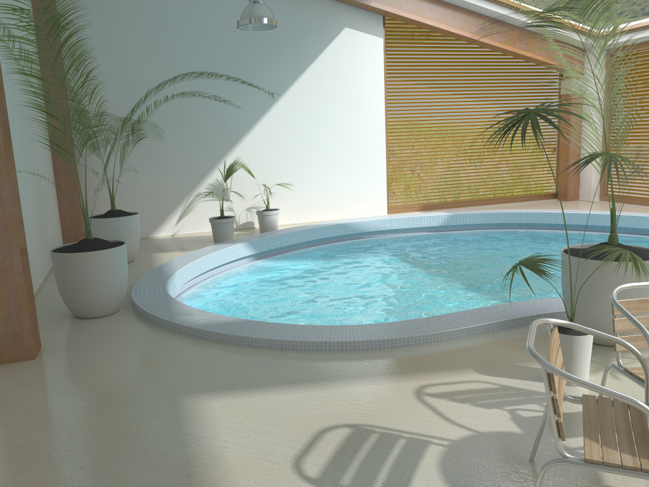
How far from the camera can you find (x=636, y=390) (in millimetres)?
3320

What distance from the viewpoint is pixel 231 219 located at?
346 inches

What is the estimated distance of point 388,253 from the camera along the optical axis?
342 inches

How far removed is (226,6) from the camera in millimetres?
9284

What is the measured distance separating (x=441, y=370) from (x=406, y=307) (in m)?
2.22

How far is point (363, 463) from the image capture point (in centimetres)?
270

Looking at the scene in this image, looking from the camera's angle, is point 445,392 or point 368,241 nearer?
point 445,392

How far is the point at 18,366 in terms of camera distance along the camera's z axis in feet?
13.4

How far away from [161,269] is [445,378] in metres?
4.19

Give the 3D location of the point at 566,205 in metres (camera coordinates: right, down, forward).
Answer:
(4.82, -0.75, 11.18)

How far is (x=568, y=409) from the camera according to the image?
10.2 feet

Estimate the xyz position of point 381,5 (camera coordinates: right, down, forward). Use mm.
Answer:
(989, -4150, 9800)

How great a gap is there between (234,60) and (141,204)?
9.41 feet

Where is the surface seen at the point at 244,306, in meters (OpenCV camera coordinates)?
(-0.88, 0.70, 6.23)

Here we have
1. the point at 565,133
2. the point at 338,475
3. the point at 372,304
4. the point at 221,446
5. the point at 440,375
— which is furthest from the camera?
the point at 565,133

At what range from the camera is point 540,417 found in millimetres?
3055

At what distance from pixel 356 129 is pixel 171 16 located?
144 inches

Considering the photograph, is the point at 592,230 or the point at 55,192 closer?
the point at 55,192

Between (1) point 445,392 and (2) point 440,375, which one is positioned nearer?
(1) point 445,392

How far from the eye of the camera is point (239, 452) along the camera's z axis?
2844mm

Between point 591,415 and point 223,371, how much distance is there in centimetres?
235

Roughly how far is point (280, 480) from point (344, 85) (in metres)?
8.54

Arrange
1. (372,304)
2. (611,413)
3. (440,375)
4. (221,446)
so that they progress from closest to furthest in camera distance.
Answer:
(611,413) < (221,446) < (440,375) < (372,304)
